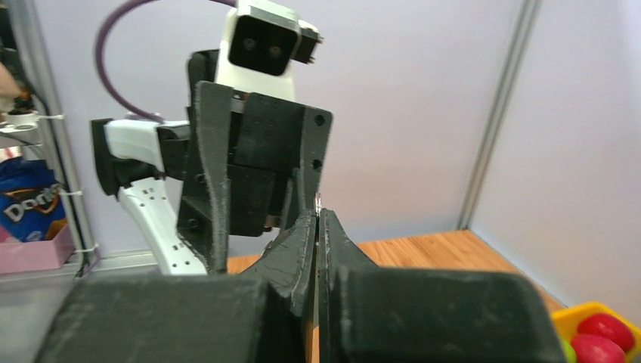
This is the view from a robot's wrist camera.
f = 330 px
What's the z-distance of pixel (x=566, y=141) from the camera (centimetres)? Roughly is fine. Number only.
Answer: 71
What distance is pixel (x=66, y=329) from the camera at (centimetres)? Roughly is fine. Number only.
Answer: 3
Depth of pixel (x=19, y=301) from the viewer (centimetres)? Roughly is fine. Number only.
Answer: 61
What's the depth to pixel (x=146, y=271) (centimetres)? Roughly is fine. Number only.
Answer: 72
